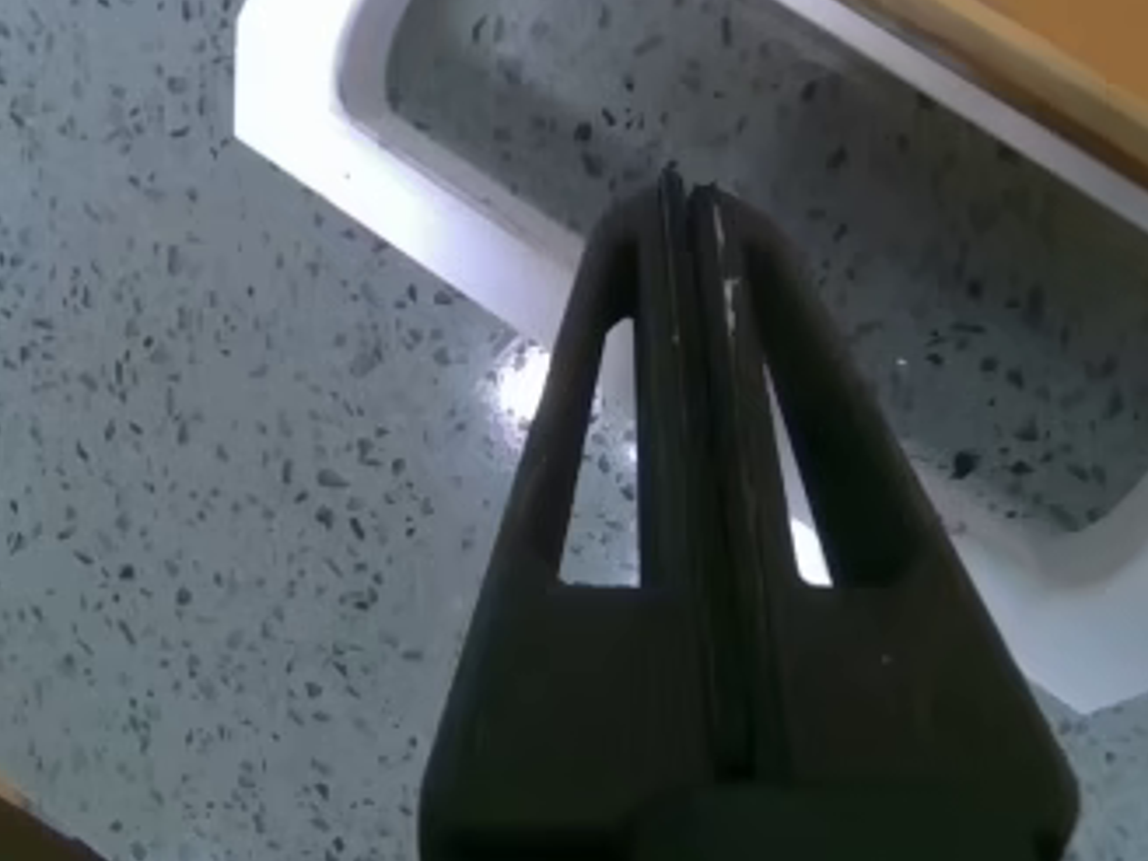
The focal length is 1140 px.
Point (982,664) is ten centimetres above the counter.
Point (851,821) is twelve centimetres above the counter.
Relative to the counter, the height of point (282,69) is four centimetres.
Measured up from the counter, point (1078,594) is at three centimetres.
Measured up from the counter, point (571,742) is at eleven centimetres.
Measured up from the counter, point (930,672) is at ten centimetres.
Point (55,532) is zero centimetres above the counter.
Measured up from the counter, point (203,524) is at zero centimetres.
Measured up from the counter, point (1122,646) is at four centimetres.
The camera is eighteen centimetres above the counter.
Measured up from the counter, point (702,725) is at eleven centimetres.
